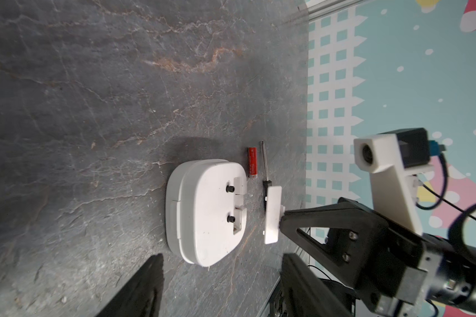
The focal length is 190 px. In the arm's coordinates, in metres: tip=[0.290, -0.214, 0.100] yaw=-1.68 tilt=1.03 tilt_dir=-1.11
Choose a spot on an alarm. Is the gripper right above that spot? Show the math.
Alarm: at (202, 209)
Going straight down, the gripper lands at: (129, 231)
Gap right in the image ≈ 0.042 m
Gap up in the image ≈ 0.014 m
Image right, in the arm's axes = (cos(yaw), sin(yaw)) = (cos(-1.68), sin(-1.68)) = (-0.109, -0.994)
Image up, in the arm's axes = (-sin(yaw), cos(yaw)) = (0.994, -0.109)
Move = gap right × image right + gap up × image up = 0.042 × (-0.109, -0.994) + 0.014 × (0.994, -0.109) = (0.009, -0.043) m
Goal = tip + move = (0.290, -0.214) + (0.009, -0.043) = (0.299, -0.257) m
Distance to move = √(0.009² + (-0.043)²) = 0.044 m
Lined up (within 0.02 m)? 0.044 ≥ 0.02, so no
